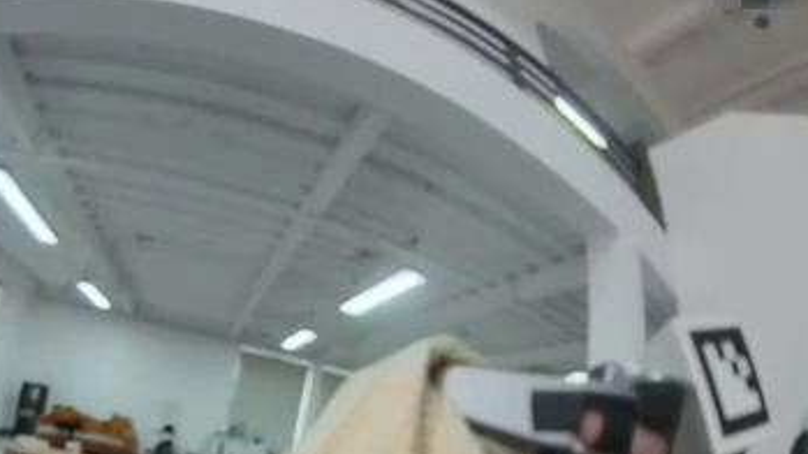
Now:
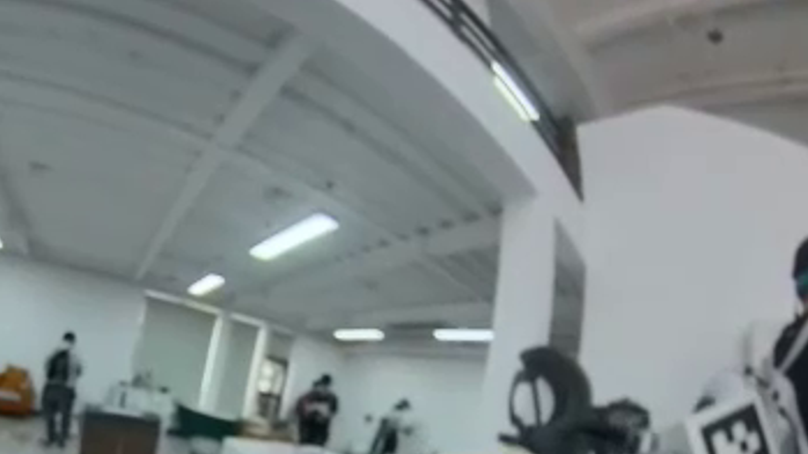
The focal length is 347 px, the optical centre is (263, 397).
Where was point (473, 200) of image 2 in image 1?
[556, 244]
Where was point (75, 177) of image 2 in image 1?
[176, 246]
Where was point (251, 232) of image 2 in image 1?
[340, 290]
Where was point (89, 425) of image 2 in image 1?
out of view
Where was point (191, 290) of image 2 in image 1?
[283, 345]
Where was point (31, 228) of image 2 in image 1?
[136, 291]
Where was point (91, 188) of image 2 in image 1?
[191, 256]
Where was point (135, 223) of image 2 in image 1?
[231, 285]
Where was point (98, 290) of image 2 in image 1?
[197, 347]
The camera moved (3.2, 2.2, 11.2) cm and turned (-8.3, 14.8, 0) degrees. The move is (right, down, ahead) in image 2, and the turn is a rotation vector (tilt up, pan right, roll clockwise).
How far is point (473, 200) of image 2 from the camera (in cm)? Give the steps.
In image 1: (556, 244)
Lens distortion: too large to triangulate
Depth: about 207.8 cm
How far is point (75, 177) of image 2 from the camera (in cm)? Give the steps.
In image 1: (176, 246)
Lens distortion: too large to triangulate
Depth: about 269.9 cm
